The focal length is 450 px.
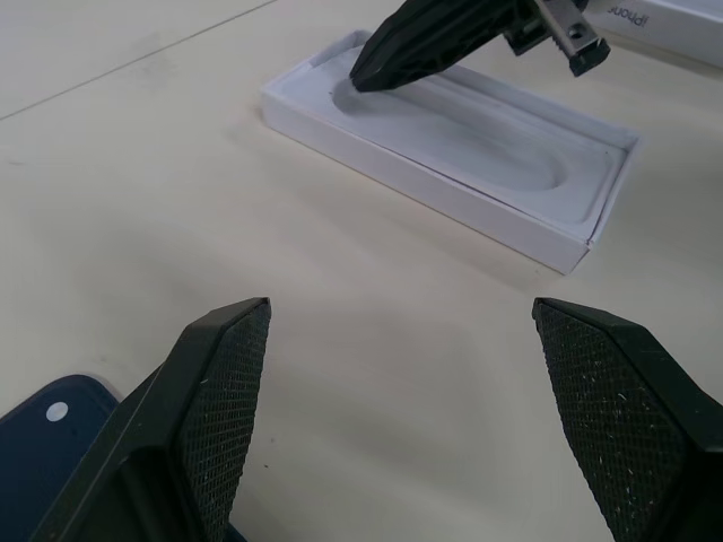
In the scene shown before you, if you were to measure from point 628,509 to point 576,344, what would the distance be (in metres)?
0.03

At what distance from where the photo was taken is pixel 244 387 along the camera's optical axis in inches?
3.28

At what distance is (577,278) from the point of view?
194 millimetres

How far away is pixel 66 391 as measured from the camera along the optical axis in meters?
0.14

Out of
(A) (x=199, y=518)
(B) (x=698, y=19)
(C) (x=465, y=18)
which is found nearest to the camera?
(A) (x=199, y=518)

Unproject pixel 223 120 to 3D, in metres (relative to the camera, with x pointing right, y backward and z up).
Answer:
(-0.075, -0.238, 0.082)

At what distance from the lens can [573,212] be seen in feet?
0.61

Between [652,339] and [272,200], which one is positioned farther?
[272,200]

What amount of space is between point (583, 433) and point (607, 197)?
147 mm

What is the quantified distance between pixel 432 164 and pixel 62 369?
163 mm

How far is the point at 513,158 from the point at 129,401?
0.21 meters

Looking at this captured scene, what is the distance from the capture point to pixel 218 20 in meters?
0.30

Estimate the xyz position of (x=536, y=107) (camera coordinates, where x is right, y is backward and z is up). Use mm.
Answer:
(91, -230, 86)

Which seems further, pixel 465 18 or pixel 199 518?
pixel 465 18

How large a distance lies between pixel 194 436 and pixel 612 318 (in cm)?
7.3

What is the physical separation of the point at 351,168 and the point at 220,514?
7.00 inches

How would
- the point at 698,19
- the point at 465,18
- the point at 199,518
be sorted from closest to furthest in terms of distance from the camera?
the point at 199,518 → the point at 465,18 → the point at 698,19

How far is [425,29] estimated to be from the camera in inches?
7.41

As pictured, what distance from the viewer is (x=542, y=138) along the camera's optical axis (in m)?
0.23

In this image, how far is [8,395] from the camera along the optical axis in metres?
0.14

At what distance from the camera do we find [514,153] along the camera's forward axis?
0.736ft

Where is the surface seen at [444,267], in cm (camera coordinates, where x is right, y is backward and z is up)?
(3.5, -18.9, 0.2)
